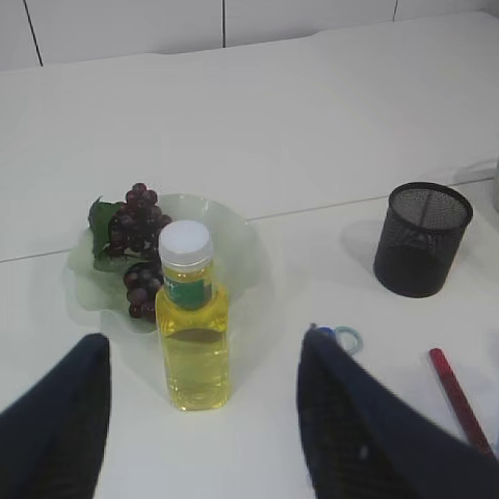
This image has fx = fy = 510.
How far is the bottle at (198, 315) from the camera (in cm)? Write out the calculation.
Real size ≈ 5.7 cm
Edge pixels: (156, 315), (227, 315)
Size in pixels = 227 - 156 = 71 px
Distance from the camera = focal length * real size / size in pixels = 510 * 5.7 / 71 = 40.9 cm
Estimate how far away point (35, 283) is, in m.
0.627
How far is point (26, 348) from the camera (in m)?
0.557
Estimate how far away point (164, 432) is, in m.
0.478
